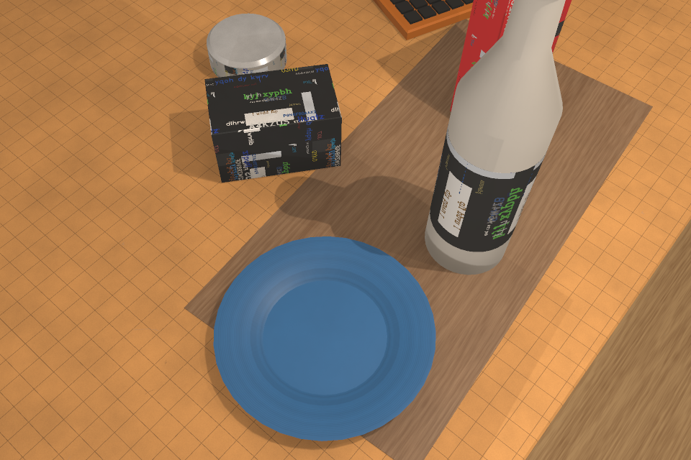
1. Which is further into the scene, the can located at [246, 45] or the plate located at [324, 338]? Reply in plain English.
Measured from the camera, the farther of the can located at [246, 45] and the plate located at [324, 338] is the can.
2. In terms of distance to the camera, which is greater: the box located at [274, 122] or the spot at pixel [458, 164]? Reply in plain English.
Between the spot at pixel [458, 164] and the box located at [274, 122], the one that lies farther from the camera is the box located at [274, 122].
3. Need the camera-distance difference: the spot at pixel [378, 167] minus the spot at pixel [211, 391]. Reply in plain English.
The difference in camera distance, the spot at pixel [378, 167] minus the spot at pixel [211, 391], is 0.129 m.
